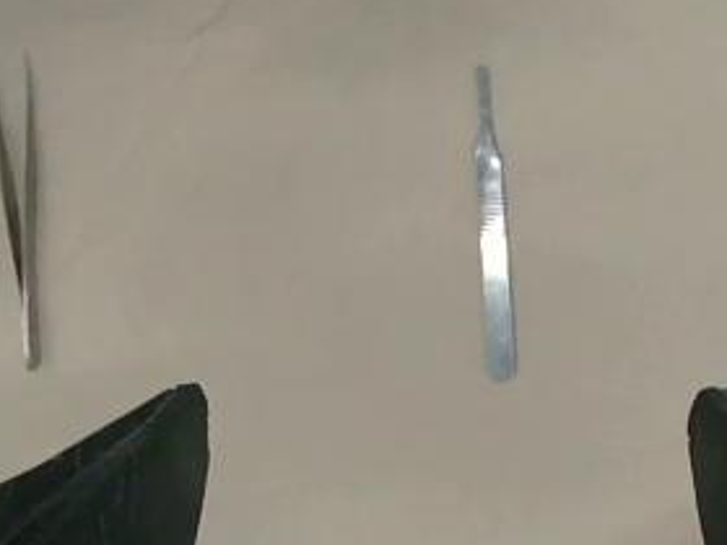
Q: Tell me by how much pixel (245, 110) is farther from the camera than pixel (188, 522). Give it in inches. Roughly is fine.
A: 10
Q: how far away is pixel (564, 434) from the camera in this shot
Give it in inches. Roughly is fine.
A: 16
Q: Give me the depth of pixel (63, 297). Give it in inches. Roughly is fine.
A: 17
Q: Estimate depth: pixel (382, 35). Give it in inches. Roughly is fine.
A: 15
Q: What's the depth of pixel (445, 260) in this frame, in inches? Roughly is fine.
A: 16
